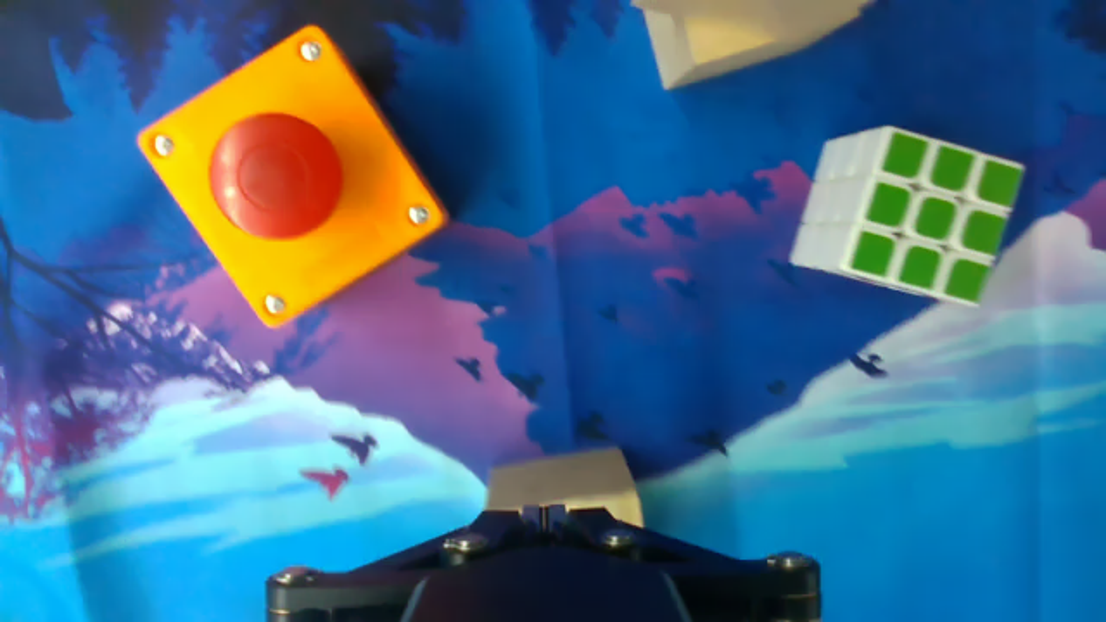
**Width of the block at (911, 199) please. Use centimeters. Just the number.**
7

